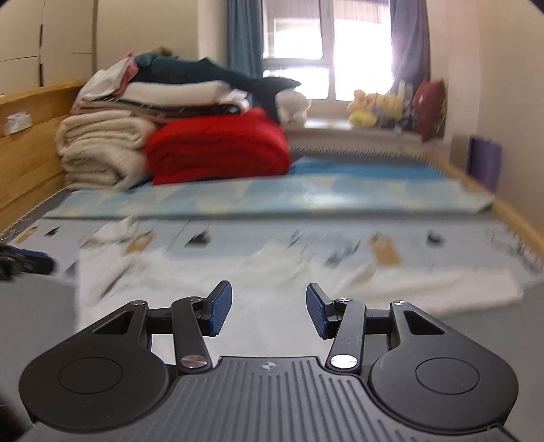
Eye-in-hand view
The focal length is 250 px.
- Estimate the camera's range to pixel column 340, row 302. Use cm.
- 9.5 cm
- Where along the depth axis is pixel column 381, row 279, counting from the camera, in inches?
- 18.3 in
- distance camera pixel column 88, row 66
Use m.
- 1.143 m
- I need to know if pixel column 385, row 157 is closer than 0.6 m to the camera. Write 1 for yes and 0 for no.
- 0
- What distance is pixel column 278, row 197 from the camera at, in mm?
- 822 mm
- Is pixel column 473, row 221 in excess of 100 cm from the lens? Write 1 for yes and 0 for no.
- 0
